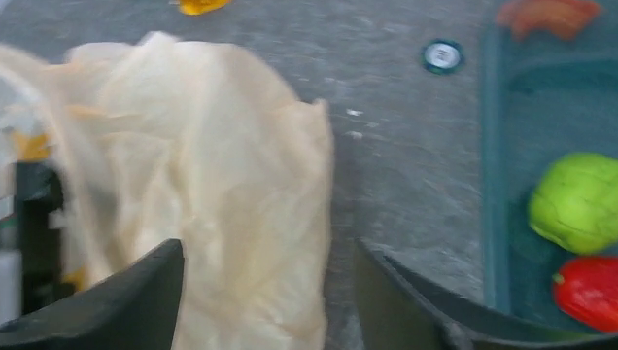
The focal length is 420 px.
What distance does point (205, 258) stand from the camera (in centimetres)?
25.1

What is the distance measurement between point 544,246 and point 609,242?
0.052 m

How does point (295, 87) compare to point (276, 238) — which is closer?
point (276, 238)

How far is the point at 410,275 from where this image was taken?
10.6 cm

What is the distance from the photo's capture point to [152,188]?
0.873 ft

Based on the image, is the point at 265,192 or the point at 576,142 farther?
the point at 576,142

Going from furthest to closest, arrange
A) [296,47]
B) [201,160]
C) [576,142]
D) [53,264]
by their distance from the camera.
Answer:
[296,47], [576,142], [201,160], [53,264]

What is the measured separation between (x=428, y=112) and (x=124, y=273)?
0.357 metres

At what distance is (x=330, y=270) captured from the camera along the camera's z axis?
0.367m

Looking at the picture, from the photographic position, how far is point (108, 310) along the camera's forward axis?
7.9 centimetres

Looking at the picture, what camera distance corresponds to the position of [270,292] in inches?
10.80

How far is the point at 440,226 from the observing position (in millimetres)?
371

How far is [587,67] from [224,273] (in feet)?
1.231

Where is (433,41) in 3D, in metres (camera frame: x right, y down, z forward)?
(0.123, -0.133, 0.438)

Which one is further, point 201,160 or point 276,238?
point 276,238

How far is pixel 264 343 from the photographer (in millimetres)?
247

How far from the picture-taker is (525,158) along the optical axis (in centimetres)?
38.4

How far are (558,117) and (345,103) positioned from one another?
0.188m

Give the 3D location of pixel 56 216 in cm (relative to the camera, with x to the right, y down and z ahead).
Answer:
(-14.3, 2.3, 22.4)

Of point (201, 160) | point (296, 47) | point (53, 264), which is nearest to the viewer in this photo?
point (53, 264)

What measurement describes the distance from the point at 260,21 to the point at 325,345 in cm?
34.6

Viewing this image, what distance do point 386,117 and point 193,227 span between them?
233mm

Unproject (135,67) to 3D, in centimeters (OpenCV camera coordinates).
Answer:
(-12.4, -7.7, 29.5)
